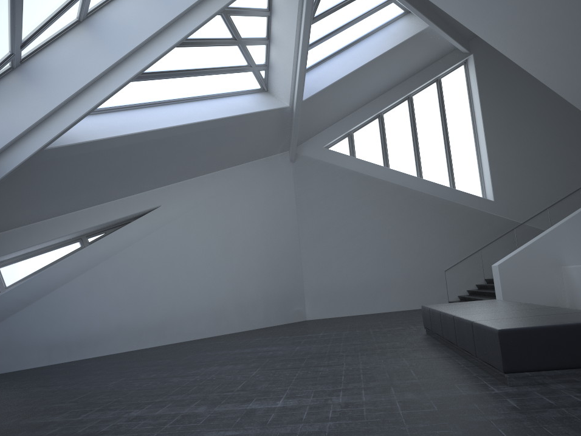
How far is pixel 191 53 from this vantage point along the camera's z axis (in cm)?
1414

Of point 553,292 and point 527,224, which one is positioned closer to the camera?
point 553,292

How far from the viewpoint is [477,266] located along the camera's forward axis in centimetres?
1995

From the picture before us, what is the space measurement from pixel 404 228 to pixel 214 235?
7.51 metres

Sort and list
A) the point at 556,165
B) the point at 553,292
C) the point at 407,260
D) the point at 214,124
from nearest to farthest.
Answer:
the point at 553,292 < the point at 214,124 < the point at 407,260 < the point at 556,165

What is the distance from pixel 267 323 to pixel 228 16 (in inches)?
360

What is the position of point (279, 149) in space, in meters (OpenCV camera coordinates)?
(-0.37, -2.36, 18.69)

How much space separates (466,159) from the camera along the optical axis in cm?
2115

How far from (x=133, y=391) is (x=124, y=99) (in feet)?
27.3

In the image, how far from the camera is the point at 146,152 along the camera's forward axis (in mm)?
13410

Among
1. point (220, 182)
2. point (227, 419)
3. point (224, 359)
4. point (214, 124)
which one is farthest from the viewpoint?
point (220, 182)

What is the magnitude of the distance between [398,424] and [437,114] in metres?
18.4

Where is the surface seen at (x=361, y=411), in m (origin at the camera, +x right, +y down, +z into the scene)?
(0.65, 1.76, 4.94)

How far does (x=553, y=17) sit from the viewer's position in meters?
10.6

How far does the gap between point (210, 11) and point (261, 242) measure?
773 centimetres

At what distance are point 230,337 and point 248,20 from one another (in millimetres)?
8772

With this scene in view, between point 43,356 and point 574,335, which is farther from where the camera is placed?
point 43,356

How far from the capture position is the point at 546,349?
5.40m

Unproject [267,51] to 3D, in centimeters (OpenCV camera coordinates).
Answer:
(-72, -511, 1657)

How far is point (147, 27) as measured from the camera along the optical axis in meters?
11.1

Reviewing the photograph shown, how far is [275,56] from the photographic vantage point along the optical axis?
1654cm

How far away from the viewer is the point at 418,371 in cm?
672

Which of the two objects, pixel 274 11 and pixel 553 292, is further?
pixel 274 11
